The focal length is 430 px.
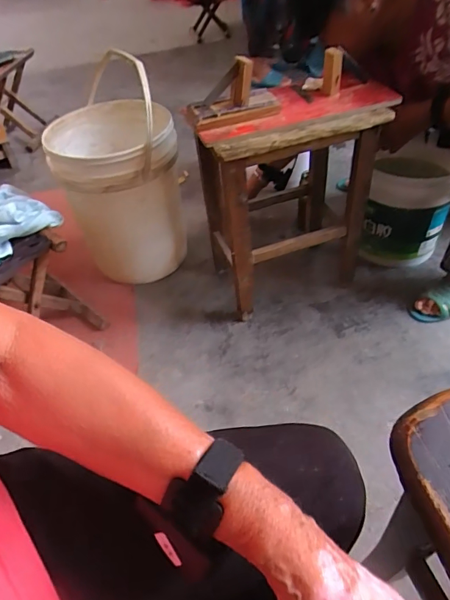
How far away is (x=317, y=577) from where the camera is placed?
0.235 m

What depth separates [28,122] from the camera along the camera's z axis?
2056 millimetres

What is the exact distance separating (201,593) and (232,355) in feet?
2.158

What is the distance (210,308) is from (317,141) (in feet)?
1.588

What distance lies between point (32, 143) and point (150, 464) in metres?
2.034

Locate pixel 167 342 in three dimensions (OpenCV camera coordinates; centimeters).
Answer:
(-13.5, 10.0, 100.5)

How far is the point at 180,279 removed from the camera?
1.190 meters

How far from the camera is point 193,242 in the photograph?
1298 millimetres

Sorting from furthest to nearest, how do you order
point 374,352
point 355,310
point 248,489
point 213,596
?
point 355,310
point 374,352
point 213,596
point 248,489

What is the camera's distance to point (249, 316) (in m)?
1.034

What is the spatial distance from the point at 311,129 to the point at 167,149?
1.162ft

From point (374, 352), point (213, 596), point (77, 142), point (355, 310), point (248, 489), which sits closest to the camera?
point (248, 489)

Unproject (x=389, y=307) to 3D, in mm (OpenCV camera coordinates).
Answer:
(400, 19, 1049)

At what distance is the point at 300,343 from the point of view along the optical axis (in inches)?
38.59

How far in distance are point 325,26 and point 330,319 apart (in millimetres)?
619

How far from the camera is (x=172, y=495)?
0.829 feet

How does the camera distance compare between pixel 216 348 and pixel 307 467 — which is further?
pixel 216 348

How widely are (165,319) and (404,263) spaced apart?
0.650 m

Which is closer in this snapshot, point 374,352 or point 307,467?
point 307,467

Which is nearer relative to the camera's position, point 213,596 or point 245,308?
point 213,596

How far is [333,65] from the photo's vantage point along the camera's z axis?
31.83 inches

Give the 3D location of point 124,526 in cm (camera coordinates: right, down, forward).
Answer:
(-7.2, 16.1, 30.6)

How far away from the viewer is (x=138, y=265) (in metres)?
1.132
